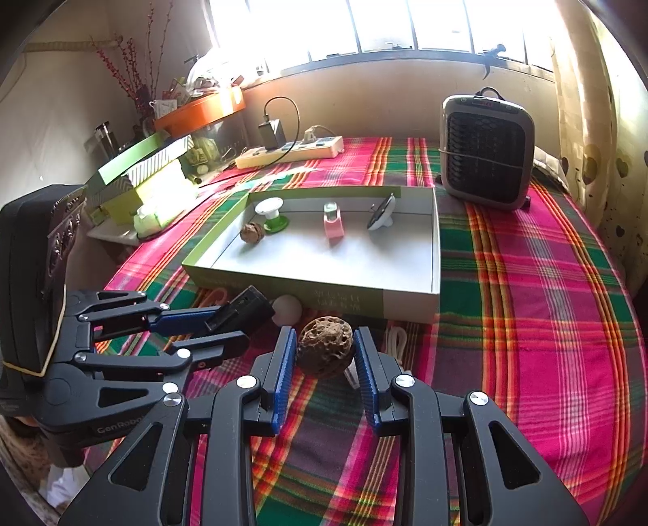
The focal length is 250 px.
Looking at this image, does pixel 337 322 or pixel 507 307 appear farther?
pixel 507 307

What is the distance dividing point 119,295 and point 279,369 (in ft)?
0.483

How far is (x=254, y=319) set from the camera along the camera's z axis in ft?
0.526

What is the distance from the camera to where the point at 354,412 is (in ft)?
0.459

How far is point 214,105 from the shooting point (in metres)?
0.502

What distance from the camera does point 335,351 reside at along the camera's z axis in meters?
0.106

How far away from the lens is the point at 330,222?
252mm

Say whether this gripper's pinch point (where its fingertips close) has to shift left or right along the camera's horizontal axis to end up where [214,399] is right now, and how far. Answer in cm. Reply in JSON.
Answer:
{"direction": "left", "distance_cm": 3.7}

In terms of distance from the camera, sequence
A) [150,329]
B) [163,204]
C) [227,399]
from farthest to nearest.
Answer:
1. [163,204]
2. [150,329]
3. [227,399]

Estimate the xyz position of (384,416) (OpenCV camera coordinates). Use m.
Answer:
(0.019, 0.044, 0.065)

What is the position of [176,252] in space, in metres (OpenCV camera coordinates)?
(-0.221, -0.029, 0.332)

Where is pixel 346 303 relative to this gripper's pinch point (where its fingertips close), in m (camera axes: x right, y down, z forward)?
(0.016, -0.013, 0.054)

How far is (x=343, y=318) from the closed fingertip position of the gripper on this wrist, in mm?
66

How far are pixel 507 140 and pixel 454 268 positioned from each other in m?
0.157

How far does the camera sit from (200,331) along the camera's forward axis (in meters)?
0.159

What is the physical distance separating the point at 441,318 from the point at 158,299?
0.309m

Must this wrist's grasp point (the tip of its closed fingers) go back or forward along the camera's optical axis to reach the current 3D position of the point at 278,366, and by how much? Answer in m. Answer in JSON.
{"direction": "back", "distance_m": 0.043}

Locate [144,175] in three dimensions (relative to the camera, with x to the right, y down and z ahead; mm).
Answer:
(-381, -205, 407)

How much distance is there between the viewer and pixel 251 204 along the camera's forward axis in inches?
13.06

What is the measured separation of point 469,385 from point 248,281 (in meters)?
0.189

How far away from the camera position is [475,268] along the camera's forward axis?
196 millimetres

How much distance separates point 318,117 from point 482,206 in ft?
1.711

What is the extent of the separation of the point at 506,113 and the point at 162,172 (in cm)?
64.6

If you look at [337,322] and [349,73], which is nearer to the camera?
[337,322]

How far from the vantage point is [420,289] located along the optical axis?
194mm

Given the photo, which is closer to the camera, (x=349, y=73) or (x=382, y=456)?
(x=382, y=456)

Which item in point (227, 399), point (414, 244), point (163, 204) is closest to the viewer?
point (227, 399)
